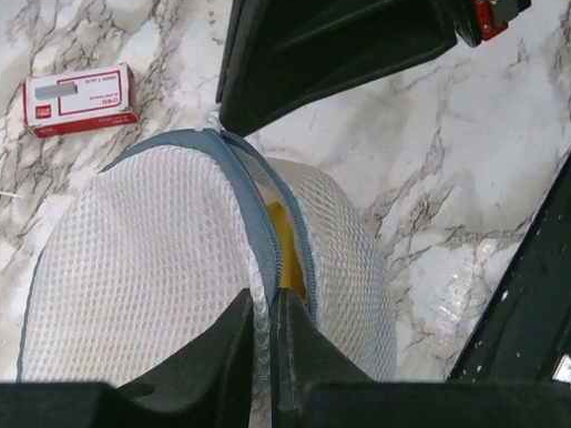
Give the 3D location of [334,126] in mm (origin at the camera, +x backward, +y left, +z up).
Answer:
(-328, -33, 58)

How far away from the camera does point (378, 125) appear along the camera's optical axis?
32.8cm

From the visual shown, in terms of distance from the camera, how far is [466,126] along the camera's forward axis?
0.33 metres

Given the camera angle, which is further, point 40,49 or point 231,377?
point 40,49

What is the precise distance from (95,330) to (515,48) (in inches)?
13.00

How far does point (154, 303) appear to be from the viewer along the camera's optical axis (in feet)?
0.56

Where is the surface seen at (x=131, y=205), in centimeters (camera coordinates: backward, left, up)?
(-18.6, 5.9, 0.3)

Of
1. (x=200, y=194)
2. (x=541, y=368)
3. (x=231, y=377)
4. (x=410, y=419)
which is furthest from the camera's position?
(x=541, y=368)

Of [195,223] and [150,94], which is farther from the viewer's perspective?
[150,94]

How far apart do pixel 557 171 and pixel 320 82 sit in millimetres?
228

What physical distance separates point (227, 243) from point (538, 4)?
32.9 centimetres

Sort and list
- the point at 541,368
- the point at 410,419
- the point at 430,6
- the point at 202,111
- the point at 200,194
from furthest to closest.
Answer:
1. the point at 202,111
2. the point at 541,368
3. the point at 200,194
4. the point at 430,6
5. the point at 410,419

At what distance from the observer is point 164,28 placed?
1.160 ft

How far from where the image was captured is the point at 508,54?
34.4 cm

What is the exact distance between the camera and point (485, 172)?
1.041 feet

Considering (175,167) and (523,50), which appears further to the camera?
(523,50)

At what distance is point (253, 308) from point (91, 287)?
0.287 feet

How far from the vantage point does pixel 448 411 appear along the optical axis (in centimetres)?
3.2

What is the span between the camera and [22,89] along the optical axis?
1.062 ft

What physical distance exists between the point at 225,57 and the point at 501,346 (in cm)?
23.4

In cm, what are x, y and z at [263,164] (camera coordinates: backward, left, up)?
(-16.4, 0.8, 1.7)

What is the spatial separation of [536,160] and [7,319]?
354mm

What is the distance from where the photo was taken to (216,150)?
0.542 feet
